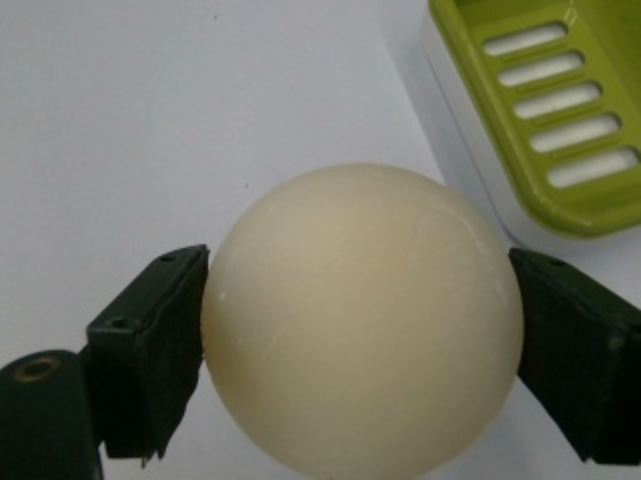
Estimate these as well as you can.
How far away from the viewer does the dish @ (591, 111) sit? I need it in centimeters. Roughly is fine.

19

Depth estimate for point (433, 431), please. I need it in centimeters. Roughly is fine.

8

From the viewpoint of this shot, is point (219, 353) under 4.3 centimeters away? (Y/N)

N

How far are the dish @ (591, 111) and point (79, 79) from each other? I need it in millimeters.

242

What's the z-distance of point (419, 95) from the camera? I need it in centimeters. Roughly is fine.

21

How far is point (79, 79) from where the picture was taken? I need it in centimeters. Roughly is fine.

22

